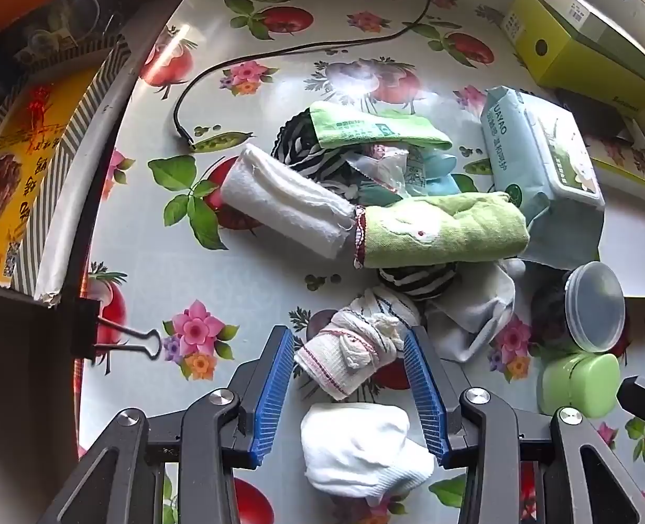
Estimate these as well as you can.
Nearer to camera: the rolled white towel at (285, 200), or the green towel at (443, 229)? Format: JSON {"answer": "green towel"}
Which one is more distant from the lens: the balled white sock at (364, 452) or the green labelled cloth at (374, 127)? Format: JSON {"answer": "green labelled cloth"}
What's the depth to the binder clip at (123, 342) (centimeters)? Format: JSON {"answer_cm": 21.2}
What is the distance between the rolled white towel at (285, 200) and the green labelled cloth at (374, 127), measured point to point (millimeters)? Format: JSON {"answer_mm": 83}
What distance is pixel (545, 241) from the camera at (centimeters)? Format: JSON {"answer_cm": 21.1}
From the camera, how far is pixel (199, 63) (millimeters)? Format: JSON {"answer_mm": 279}
